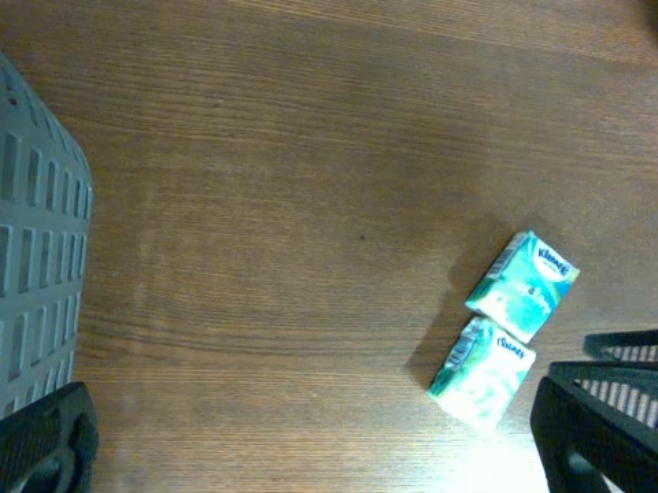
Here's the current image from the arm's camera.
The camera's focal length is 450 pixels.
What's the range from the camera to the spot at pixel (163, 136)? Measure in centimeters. The spot at pixel (163, 136) sits about 33.2 cm away.
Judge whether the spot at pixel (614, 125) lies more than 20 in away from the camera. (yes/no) No
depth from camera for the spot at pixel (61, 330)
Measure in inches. That's 10.2 in.
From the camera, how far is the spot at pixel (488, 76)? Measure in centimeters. It's 37.9 cm away.
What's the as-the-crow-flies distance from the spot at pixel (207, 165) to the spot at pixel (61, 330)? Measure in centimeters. I'd say 15.2 cm.
